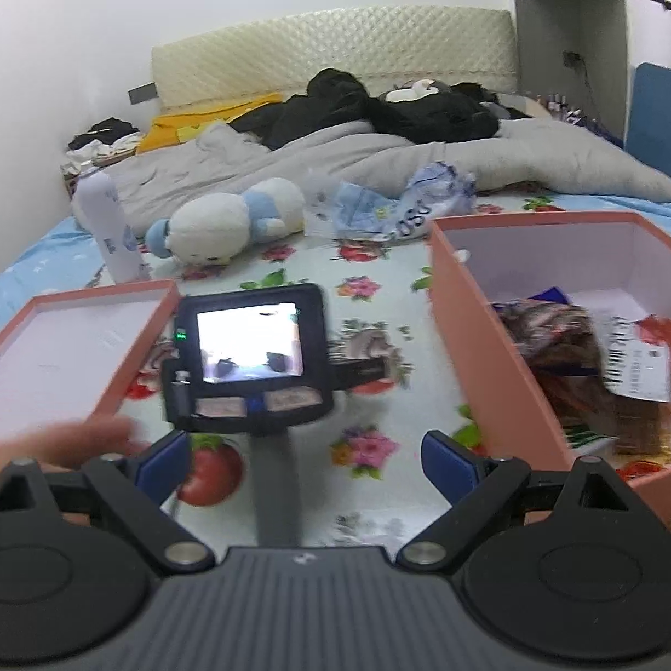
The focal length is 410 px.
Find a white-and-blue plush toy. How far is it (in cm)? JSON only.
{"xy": [210, 228], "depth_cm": 56.8}
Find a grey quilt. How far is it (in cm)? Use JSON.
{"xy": [563, 156], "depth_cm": 67.3}
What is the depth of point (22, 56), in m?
1.181
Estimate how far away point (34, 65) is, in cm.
128.1
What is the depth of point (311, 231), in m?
0.625
